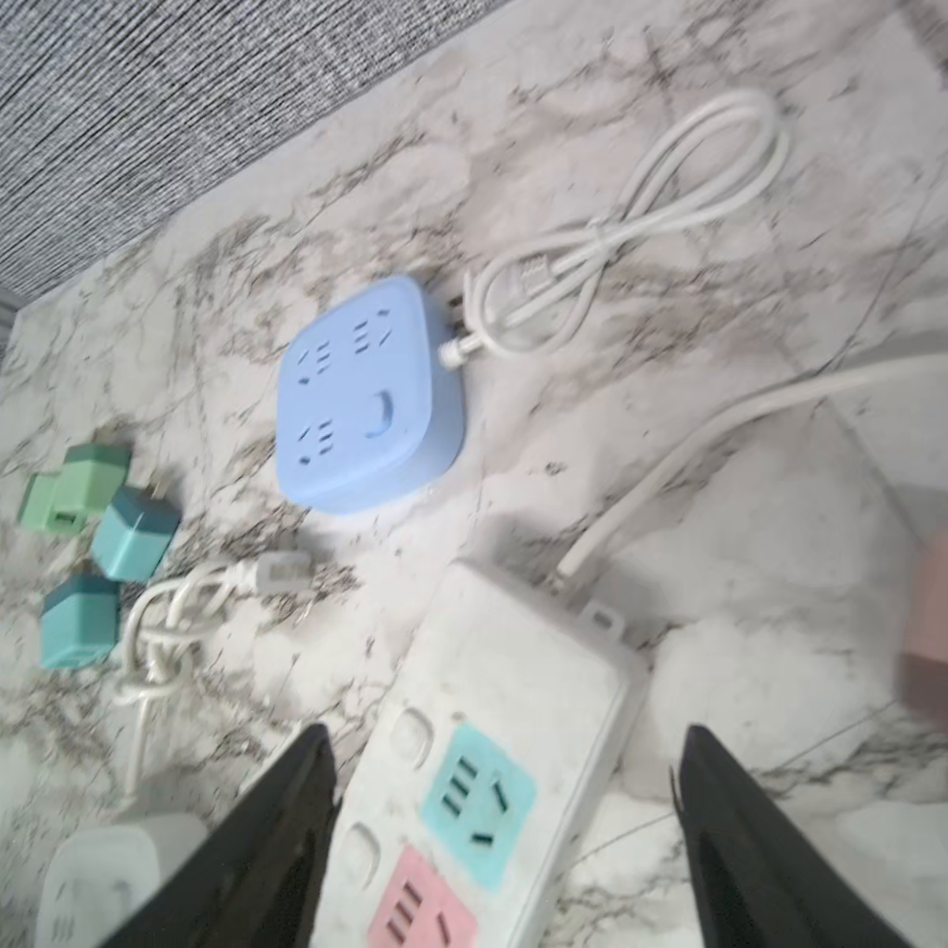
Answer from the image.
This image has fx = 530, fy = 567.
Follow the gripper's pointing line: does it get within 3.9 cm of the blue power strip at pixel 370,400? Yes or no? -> No.
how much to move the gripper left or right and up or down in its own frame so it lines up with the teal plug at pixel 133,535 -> 23.9 cm left, 9.9 cm down.
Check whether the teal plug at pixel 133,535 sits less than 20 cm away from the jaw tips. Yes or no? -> No.
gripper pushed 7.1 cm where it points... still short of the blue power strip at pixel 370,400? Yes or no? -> Yes.
